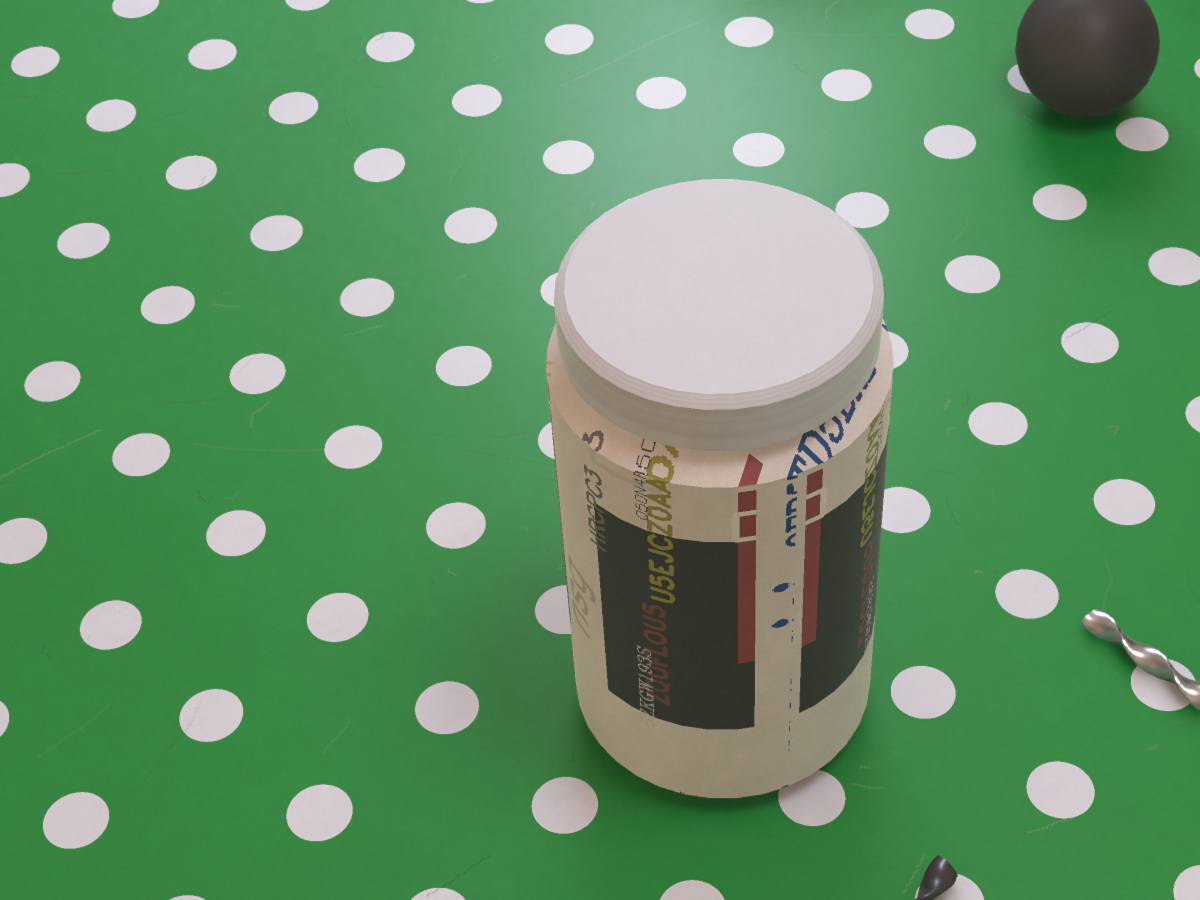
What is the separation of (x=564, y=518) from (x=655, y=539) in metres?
0.033

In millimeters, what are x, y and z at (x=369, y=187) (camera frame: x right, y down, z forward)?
(-66, -75, 628)

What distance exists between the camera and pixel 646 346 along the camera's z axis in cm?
39.9

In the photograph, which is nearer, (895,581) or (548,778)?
(548,778)

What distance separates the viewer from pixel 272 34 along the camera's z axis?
2.222 ft

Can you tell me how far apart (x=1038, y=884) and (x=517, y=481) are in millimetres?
164

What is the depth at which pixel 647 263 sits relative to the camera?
0.414 metres

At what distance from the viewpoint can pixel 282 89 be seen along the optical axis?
0.659 meters

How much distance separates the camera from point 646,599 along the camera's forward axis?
0.433m

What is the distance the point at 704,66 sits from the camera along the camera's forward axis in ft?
2.156

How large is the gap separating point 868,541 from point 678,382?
0.069m

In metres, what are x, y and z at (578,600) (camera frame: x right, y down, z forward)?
(-0.004, 0.031, 0.458)

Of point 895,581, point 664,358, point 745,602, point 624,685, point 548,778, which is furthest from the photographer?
point 895,581

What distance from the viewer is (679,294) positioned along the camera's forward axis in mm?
408

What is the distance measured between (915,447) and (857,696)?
9.3cm

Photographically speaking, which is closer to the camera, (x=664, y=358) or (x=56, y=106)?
(x=664, y=358)

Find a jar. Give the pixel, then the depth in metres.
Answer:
(721, 480), 0.402 metres

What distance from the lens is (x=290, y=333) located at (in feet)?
1.936
